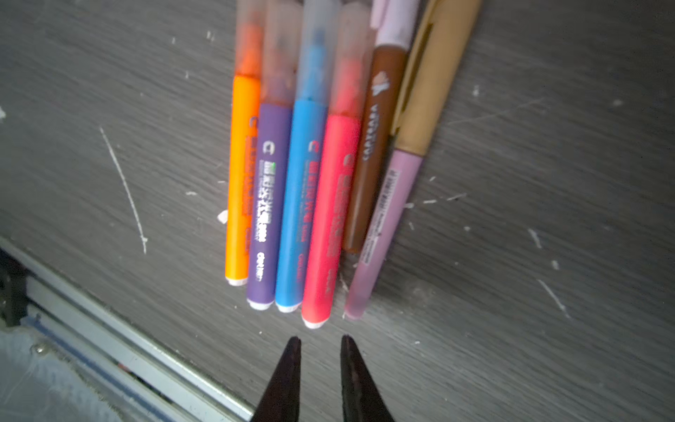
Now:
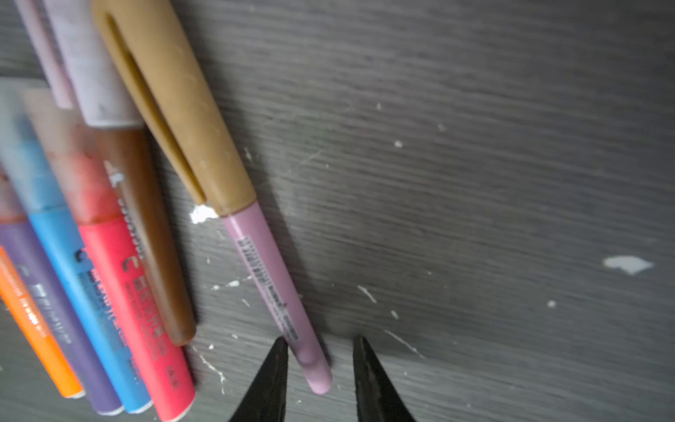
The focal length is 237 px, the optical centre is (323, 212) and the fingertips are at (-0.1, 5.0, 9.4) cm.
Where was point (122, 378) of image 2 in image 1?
[286, 273]
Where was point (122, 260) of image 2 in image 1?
[346, 156]
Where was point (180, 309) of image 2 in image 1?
[363, 216]
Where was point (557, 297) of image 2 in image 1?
out of view
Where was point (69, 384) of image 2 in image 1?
[239, 267]
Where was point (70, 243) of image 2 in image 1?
[310, 133]
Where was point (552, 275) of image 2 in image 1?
out of view
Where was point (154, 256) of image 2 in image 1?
[371, 160]
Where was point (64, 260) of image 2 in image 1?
[299, 147]
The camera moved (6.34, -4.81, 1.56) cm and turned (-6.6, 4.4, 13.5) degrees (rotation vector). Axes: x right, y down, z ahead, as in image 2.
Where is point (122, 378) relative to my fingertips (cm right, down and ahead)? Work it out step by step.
Match in image 1: (286, 273)
Lens distortion: small
Corrected for the turn = (286, 273) rotated by (6.6, -4.4, -13.5) degrees = (280, 254)
Parallax in x = 280 - 122 = 158 px
Pixels from centre = 280 - 323 = -43 px
Depth = (focal length * move right - pixels from centre * move ahead) / parallax = (237 * 6.34 - (-43) * 1.56) / 158 = (1502.58 - (-67.08)) / 158 = 1569.66 / 158 = 9.9 cm
Right of the camera ≈ -8.5 cm
Down from the camera ≈ 6.5 cm
Offset = (right, down, depth) - fingertips = (-8.5, 6.5, 9.9) - (-0.1, 5.0, 9.4) = (-8.4, 1.5, 0.5) cm
Would the fingertips close on that exact spot? no
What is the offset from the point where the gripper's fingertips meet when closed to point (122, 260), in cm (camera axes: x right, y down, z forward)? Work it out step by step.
Match in image 1: (346, 156)
Lens distortion: small
Corrected for the turn = (346, 156) rotated by (6.6, -4.4, -13.5) degrees = (311, 125)
Parallax in x = 311 - 122 = 189 px
Pixels from centre = 311 - 323 = -12 px
Depth = (focal length * move right - pixels from centre * move ahead) / parallax = (237 * 6.34 - (-12) * 1.56) / 189 = (1502.58 - (-18.72)) / 189 = 1521.3 / 189 = 8.0 cm
Right of the camera = (x - centre x) * depth / focal length = (122 - 323) * 8.0 / 237 = -6.8 cm
Down from the camera = (y - centre y) * depth / focal length = (260 - 212) * 8.0 / 237 = 1.6 cm
Offset = (right, down, depth) - fingertips = (-6.8, 1.6, 8.0) - (-0.1, 5.0, 9.4) = (-6.7, -3.4, -1.4) cm
Would the fingertips close on that exact spot? no
